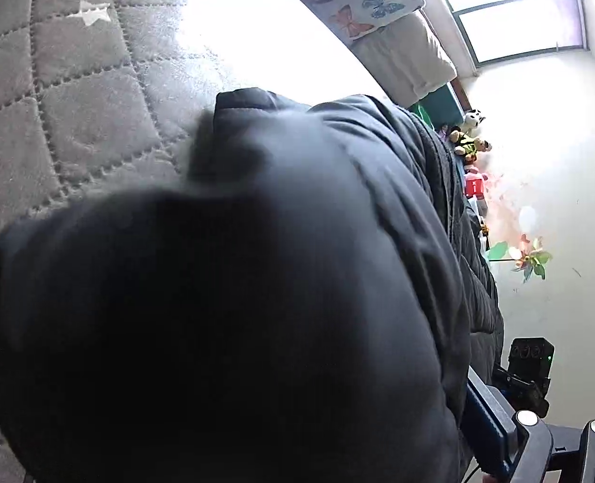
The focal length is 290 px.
Input: Pick the farther one: the spot at <192, 336> or the point at <473, 186>.
Output: the point at <473, 186>
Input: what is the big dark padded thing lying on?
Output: it's lying on a grey quilted cover with stitched lines.
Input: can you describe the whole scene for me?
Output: the view is tilted sideways and mostly filled by a dark, puffy piece of fabric on a grey quilted surface. pillows, a few plush toys and a colorful flower-like decoration sit along a pale wall, with a bright window at the top right. some dark mechanical parts show at the lower right.
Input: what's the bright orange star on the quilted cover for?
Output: the star on the quilted cover is actually white or pale, not orange, and it looks like just part of the pattern.
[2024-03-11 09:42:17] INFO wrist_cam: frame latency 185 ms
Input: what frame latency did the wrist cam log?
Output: the wrist cam logged a frame latency of 185 ms.
